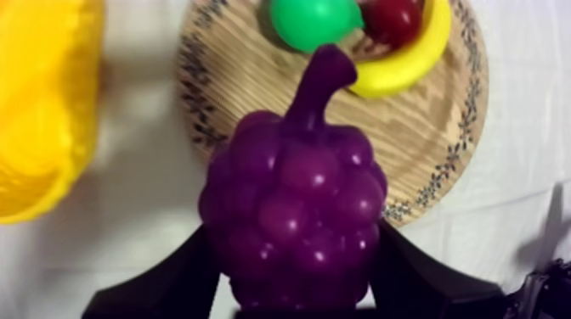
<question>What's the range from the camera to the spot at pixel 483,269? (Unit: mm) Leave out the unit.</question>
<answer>382</answer>
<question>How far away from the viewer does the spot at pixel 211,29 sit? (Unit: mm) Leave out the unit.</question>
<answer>269</answer>
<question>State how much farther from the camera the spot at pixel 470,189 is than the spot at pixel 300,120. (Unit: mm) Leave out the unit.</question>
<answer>253</answer>
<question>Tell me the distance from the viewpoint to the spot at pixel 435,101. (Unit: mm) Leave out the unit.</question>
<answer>321</answer>
